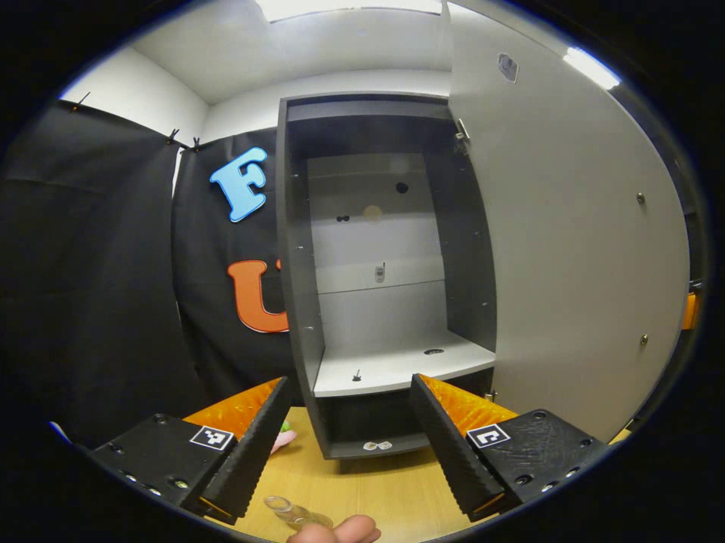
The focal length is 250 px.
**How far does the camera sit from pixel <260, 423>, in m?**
0.084 metres

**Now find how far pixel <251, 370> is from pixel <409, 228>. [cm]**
75.7 centimetres

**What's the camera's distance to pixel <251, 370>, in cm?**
73.7 centimetres

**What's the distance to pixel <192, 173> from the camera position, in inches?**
29.4 inches

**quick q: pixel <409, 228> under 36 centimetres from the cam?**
no

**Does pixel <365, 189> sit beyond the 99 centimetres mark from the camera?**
no

